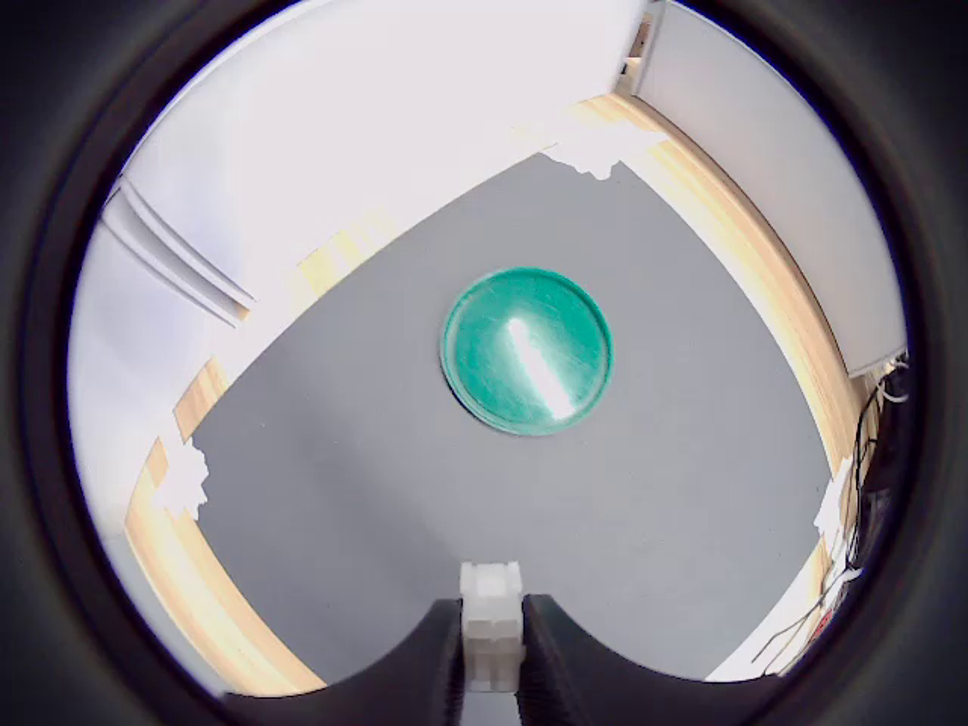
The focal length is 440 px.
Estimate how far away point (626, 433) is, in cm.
21.2
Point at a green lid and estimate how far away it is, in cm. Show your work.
Location: (525, 344)
Endpoints: (451, 313), (602, 388)
Apparent span = sqrt((602 - 451)^2 + (388 - 313)^2) = 169 px
Actual span ≈ 8.6 cm
Depth = focal length * actual span / apparent span = 440 * 8.6 / 169 = 22.4 cm
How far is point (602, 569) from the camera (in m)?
0.197
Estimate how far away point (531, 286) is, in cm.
22.4
